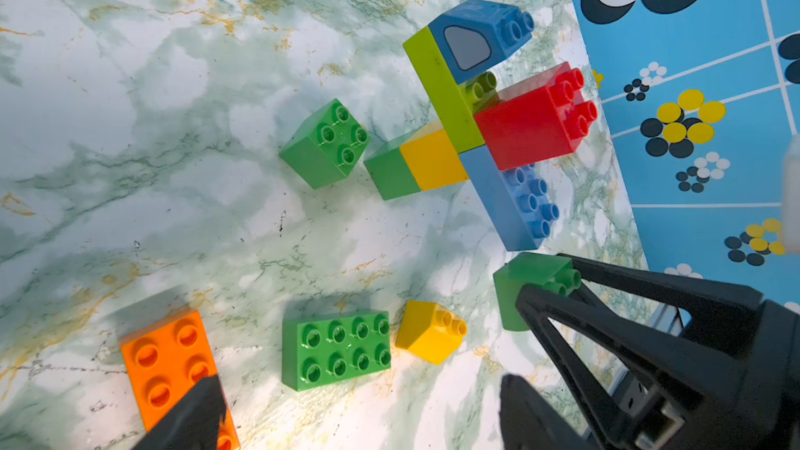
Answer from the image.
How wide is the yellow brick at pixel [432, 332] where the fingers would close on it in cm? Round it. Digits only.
4
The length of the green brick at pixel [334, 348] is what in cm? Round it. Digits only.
6
